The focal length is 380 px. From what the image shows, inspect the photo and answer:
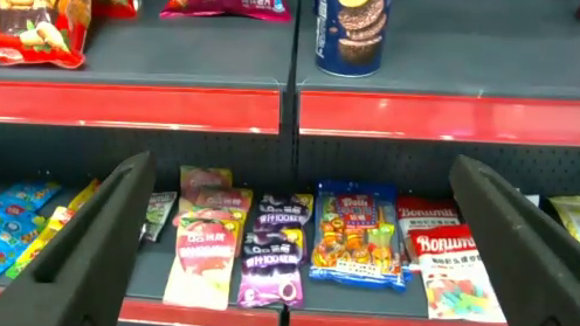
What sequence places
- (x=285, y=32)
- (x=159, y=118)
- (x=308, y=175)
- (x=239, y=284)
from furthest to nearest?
(x=308, y=175)
(x=239, y=284)
(x=285, y=32)
(x=159, y=118)

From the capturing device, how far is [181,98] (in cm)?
35.4

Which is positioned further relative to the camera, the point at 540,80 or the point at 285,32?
the point at 285,32

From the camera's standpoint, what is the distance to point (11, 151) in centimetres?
80.0

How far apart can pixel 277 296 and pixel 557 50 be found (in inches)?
19.76

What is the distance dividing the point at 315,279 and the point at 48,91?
1.601ft

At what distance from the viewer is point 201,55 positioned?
0.405m

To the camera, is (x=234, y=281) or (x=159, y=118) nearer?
(x=159, y=118)

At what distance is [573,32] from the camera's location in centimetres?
46.6

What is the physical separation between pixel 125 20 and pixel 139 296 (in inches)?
17.26

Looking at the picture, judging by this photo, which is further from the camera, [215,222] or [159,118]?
[215,222]

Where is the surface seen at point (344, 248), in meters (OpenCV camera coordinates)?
(0.099, 0.155, 0.673)

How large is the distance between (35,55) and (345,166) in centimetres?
57.1

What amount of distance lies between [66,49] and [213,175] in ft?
1.541

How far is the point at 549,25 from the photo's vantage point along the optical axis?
1.587ft

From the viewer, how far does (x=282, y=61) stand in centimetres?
39.7

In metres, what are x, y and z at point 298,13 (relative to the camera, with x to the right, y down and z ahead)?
(0.013, -0.198, 0.516)

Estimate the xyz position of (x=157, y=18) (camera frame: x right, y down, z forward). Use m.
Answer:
(-0.173, -0.189, 0.500)

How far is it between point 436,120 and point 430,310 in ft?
1.328

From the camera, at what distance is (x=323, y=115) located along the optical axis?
352 mm

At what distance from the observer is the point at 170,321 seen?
61.5 cm

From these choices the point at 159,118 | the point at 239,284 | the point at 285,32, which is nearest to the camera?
the point at 159,118

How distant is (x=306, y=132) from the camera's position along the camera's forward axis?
35.6cm
